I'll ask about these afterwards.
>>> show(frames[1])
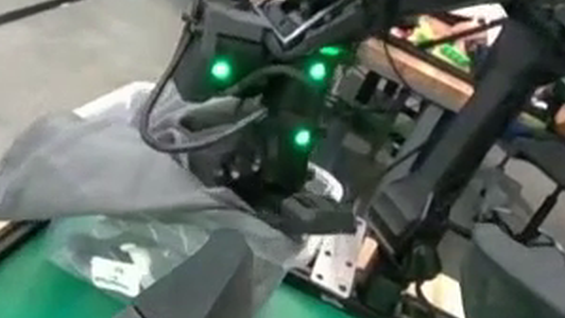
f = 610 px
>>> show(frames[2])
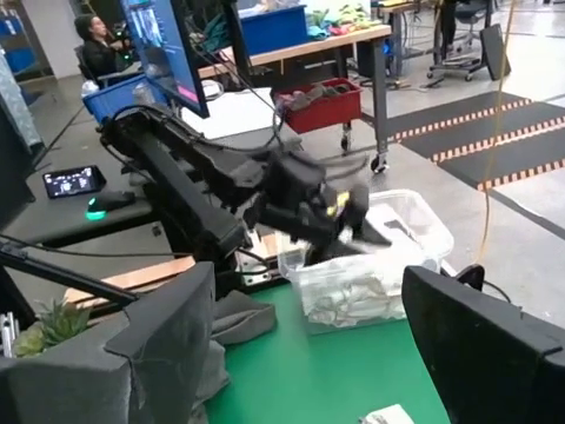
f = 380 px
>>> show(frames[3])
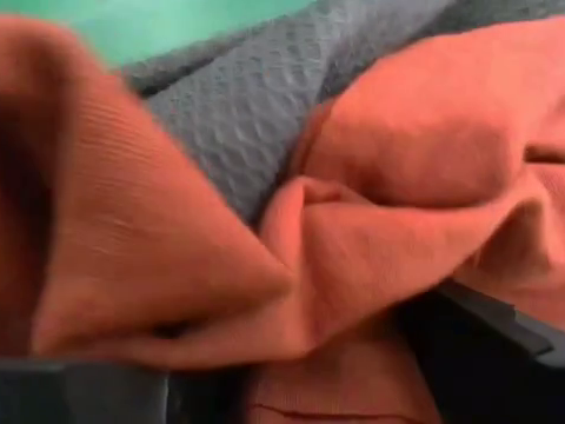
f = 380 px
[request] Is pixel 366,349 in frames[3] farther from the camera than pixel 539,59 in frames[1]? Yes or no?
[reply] no
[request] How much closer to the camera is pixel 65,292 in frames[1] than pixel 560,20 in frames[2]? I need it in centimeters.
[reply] 509.5 cm
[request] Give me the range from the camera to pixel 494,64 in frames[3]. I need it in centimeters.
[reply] 7.2 cm
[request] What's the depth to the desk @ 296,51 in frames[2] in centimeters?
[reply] 231.5 cm
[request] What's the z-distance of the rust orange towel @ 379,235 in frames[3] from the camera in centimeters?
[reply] 6.4 cm
